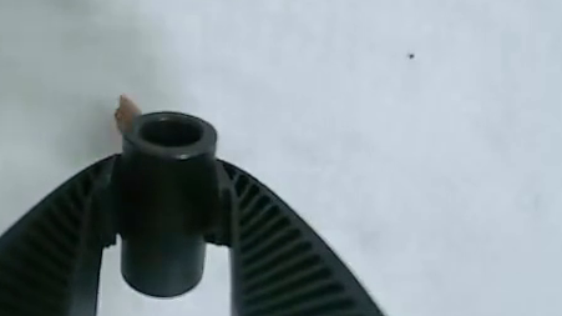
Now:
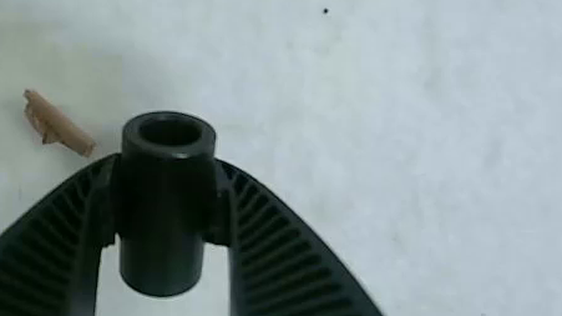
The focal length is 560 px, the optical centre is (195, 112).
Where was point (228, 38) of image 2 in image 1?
[314, 67]
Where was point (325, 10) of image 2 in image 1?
[411, 53]
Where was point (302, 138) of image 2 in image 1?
[367, 171]
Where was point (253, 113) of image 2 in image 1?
[325, 141]
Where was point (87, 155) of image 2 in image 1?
hidden
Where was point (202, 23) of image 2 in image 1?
[291, 49]
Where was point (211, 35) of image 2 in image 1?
[297, 62]
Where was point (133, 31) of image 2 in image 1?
[223, 48]
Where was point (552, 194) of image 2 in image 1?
out of view
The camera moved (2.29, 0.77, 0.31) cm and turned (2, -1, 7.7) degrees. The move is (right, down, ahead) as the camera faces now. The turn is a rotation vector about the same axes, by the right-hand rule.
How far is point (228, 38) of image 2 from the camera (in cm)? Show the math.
Match in image 1: (314, 67)
Lens distortion: small
Without the rotation = (314, 67) rotated by (-2, 1, -7.7) degrees = (318, 70)
Parallax in x = 318 − 228 = 90 px
Pixels from centre = 318 − 195 = 123 px
Depth = (focal length × move right − pixels from centre × move ahead) / parallax = (560 × 2.29 − 123 × 0.31) / 90 = (1282.4 − 38.13) / 90 = 1244.27 / 90 = 13.8 cm
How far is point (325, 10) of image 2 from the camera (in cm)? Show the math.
Match in image 1: (411, 53)
Lens distortion: small
Without the rotation = (411, 53) rotated by (-2, 1, -7.7) degrees = (413, 43)
Parallax in x = 413 − 325 = 88 px
Pixels from centre = 413 − 195 = 218 px
Depth = (focal length × move right − pixels from centre × move ahead) / parallax = (560 × 2.29 − 218 × 0.31) / 88 = (1282.4 − 67.58) / 88 = 1214.82 / 88 = 13.8 cm
